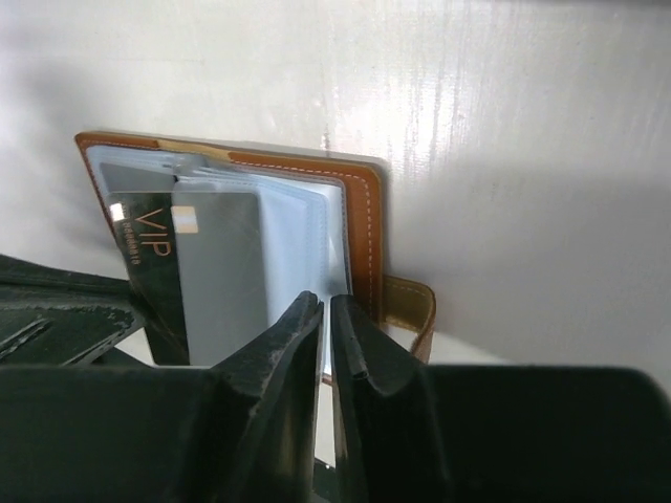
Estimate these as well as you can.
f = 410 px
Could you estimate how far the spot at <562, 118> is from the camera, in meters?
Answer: 0.095 m
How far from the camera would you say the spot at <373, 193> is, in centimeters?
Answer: 12.7 cm
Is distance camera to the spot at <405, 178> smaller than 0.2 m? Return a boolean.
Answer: true
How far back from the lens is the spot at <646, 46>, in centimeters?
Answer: 8.2 cm
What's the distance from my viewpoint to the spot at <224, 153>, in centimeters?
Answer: 15.0 cm
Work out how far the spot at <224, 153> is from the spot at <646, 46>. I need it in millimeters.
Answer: 123 mm
